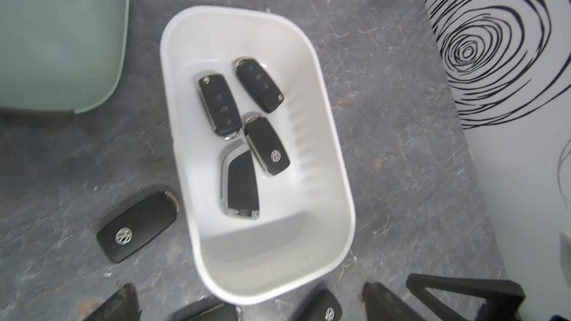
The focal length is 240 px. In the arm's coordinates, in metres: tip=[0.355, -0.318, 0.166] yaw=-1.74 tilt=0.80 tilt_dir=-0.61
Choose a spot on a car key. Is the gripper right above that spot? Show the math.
Car key: at (218, 101)
Where the gripper would land: (199, 259)
Offset right in the picture ~ 0.022 m
Offset up in the picture ~ 0.143 m
Picture right, in the arm's axes = (cos(yaw), sin(yaw)) = (cos(-1.74), sin(-1.74)) = (-0.168, -0.986)
Picture up, in the arm's axes = (-sin(yaw), cos(yaw)) = (0.986, -0.168)
Move = offset right * picture right + offset up * picture up = 0.022 * (-0.168, -0.986) + 0.143 * (0.986, -0.168) = (0.137, -0.046) m
Target = tip + move = (0.355, -0.318) + (0.137, -0.046) = (0.492, -0.364) m
Distance to move = sqrt(0.137**2 + (-0.046)**2) = 0.145 m
Lined up (within 0.02 m)? 0.145 >= 0.02, so no
